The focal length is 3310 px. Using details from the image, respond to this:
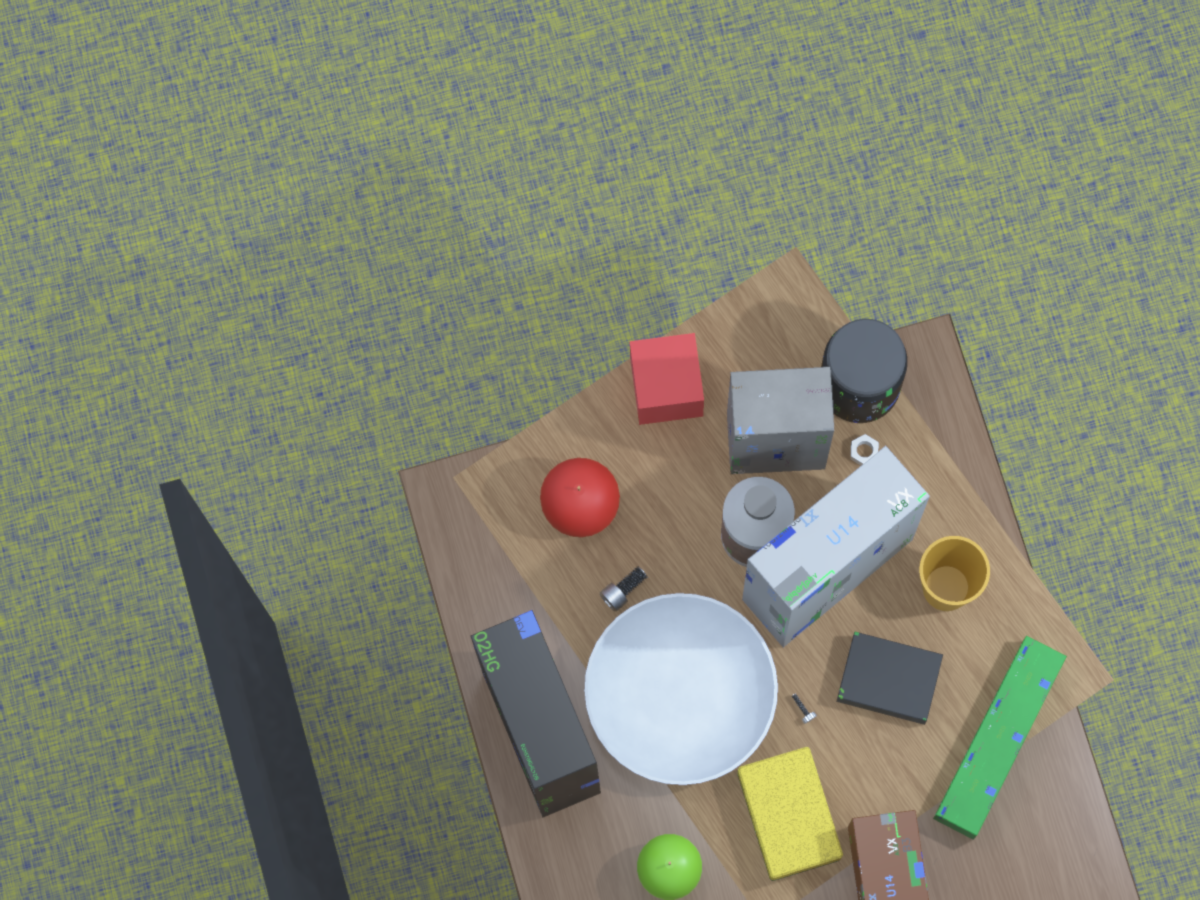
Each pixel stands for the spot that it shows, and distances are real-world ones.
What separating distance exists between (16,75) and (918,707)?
147.2 cm

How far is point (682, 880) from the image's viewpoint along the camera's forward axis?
120.87 inches

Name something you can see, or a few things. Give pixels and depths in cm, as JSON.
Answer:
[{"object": "cup", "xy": [953, 572], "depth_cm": 317.8}]

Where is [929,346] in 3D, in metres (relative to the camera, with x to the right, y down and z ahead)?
(0.322, -0.101, 3.233)

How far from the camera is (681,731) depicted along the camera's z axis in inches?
123.95

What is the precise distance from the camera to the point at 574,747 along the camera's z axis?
2924mm

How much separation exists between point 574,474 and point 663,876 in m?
0.388

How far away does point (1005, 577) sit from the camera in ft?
10.434

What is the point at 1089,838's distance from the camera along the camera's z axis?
3124 mm

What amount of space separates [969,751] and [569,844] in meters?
0.387

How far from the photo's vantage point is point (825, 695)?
3.158 m

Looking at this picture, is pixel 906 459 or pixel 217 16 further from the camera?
pixel 217 16

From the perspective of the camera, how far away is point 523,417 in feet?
12.643

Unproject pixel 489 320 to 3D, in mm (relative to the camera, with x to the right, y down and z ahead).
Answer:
(-130, -152, 3880)

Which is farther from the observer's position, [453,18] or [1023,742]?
[453,18]

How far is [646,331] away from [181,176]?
58.4 cm

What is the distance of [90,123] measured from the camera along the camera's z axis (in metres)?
3.942

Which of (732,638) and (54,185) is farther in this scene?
(54,185)
